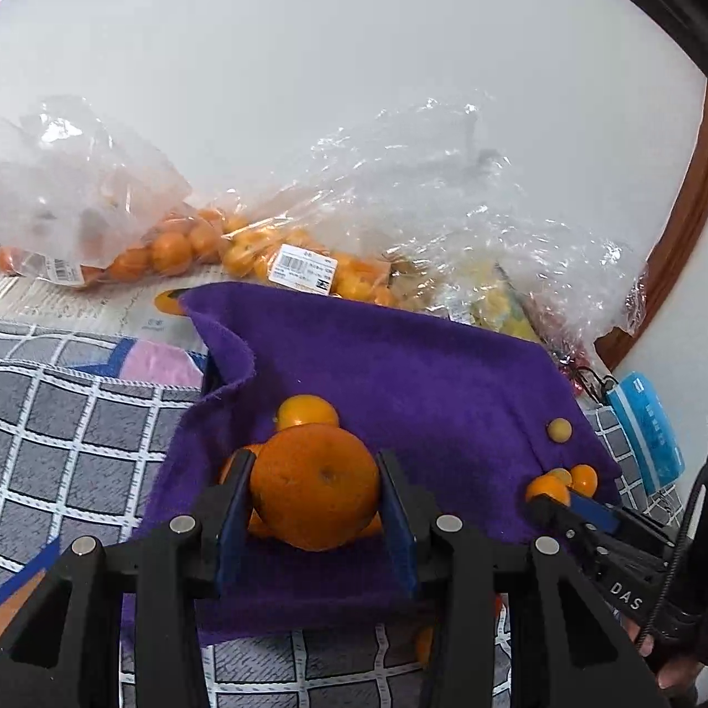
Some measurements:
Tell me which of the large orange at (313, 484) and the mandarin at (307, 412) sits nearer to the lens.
The large orange is nearer.
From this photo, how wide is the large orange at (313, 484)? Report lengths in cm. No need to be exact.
It measures about 4 cm.
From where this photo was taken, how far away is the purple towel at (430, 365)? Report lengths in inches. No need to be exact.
It's roughly 11 in from the lens.
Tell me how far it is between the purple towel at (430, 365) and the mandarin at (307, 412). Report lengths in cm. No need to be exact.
15 cm
